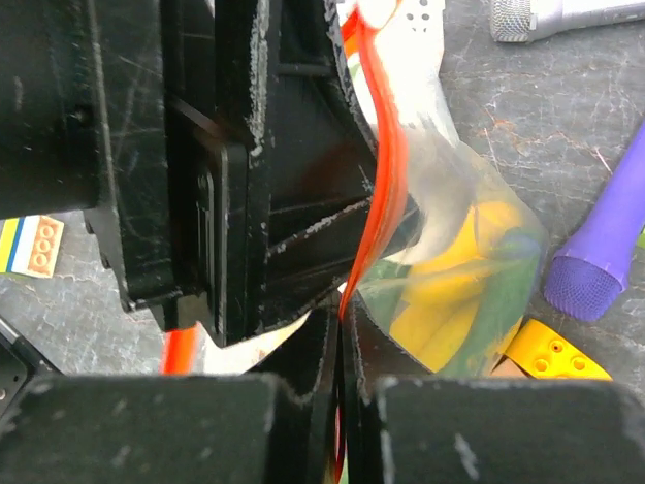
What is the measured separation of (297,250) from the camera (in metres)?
0.121

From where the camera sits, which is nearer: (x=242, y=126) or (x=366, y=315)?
(x=242, y=126)

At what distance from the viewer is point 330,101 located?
4.20 inches

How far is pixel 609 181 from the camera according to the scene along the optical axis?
0.313 metres

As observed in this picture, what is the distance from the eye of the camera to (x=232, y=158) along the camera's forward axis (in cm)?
8.6

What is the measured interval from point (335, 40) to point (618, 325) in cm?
31.6

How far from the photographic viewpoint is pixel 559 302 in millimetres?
298

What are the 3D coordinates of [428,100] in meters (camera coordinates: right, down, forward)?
(0.090, -0.119, 0.372)

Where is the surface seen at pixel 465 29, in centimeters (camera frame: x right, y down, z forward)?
(13.7, -20.3, 41.8)

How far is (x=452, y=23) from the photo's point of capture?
425mm

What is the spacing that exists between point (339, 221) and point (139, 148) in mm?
59

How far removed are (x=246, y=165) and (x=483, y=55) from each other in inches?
15.29

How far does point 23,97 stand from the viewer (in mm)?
80

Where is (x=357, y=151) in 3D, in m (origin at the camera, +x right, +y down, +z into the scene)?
(0.010, -0.025, 0.121)

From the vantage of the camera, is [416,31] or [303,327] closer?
[303,327]

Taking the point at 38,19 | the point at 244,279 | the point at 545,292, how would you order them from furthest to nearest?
the point at 545,292
the point at 244,279
the point at 38,19

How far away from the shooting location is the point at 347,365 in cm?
8.7

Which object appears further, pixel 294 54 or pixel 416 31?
pixel 416 31

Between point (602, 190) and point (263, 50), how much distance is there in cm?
34.2

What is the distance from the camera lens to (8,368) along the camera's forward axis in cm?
46.8

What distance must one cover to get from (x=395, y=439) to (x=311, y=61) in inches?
3.17

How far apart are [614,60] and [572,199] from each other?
0.432ft

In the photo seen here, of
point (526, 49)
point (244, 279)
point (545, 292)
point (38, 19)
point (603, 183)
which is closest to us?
point (38, 19)
